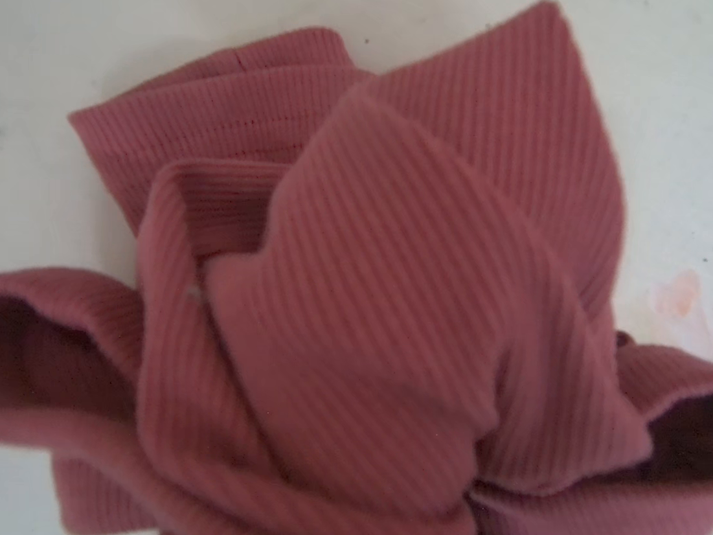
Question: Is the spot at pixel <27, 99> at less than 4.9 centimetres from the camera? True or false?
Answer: false

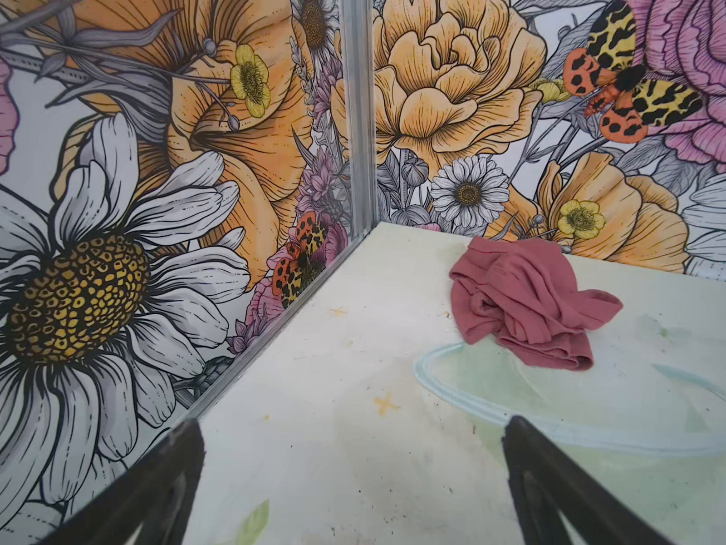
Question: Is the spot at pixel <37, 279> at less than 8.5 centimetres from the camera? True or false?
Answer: false

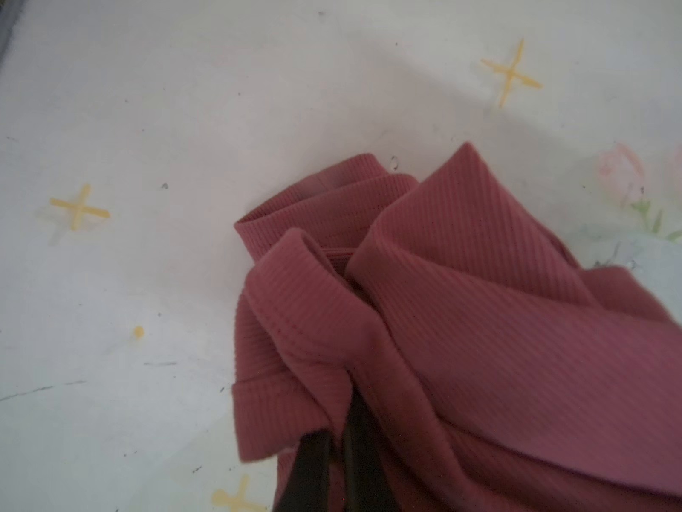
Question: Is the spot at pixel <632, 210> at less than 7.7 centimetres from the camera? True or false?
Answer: false

